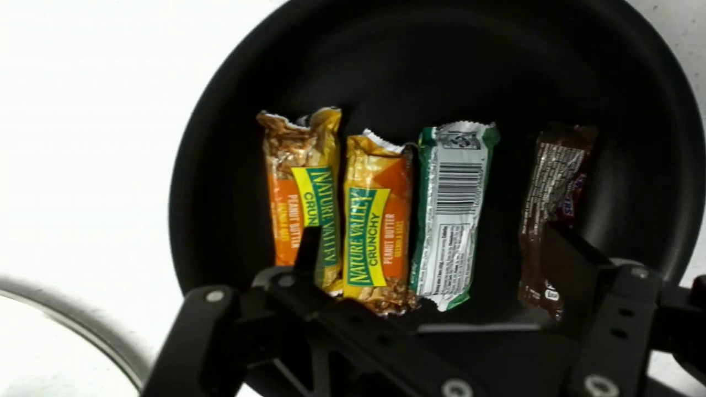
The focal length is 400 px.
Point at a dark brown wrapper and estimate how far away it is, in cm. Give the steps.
Pixel: (565, 142)
Edges: (522, 213), (573, 223)
Size in pixels = sqrt((573 - 522)**2 + (223 - 213)**2) = 52 px
Physical size ~ 3.2 cm
Distance = focal length * physical size / size in pixels = 400 * 3.2 / 52 = 24.6 cm
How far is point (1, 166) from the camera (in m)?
0.244
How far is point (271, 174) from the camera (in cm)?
22.8
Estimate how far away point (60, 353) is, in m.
0.293
